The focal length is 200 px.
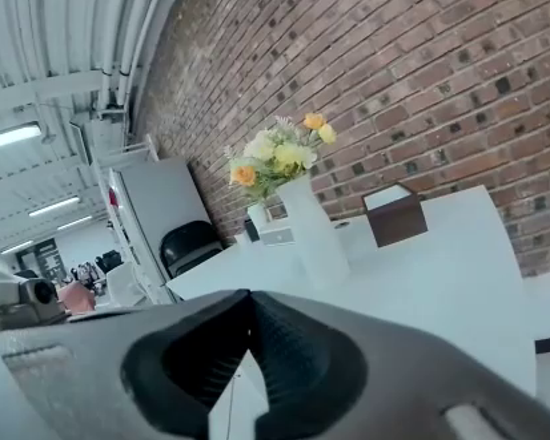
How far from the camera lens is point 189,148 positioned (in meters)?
1.461

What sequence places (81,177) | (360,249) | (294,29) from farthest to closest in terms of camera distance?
(81,177)
(294,29)
(360,249)

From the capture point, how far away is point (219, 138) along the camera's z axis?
119.1 cm

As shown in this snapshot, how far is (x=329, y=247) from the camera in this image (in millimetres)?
428

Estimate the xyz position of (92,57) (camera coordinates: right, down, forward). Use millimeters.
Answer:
(-1839, -1649, 1140)

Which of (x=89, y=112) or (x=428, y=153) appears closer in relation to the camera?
(x=428, y=153)

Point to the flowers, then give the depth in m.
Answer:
(280, 154), 0.359 m

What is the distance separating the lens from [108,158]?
1530 millimetres

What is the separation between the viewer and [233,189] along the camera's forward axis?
1.300 metres

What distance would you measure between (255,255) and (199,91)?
1134 mm

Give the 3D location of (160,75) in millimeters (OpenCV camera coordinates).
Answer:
(-1007, -1305, 1342)

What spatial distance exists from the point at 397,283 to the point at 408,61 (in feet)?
2.118

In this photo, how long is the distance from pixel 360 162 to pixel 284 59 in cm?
54.5

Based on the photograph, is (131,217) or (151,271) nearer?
(131,217)

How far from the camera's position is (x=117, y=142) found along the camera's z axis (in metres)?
2.388

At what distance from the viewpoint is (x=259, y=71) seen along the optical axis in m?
0.802

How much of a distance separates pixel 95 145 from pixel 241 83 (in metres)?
2.828

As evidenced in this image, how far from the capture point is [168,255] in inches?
48.47
